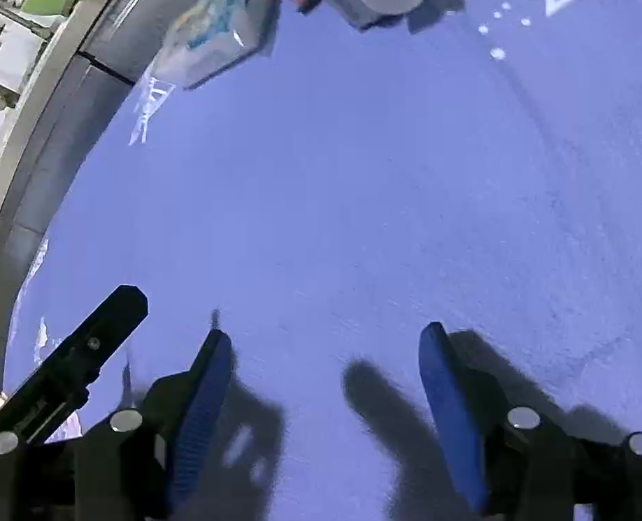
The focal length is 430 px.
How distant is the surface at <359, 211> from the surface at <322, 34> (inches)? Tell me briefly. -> Just about 4.6 in.
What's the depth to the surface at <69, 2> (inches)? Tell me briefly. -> About 20.5 in from the camera.
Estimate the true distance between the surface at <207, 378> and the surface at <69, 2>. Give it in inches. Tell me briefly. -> About 28.6 in apart.
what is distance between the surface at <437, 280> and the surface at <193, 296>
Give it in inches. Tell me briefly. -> roughly 5.7 in
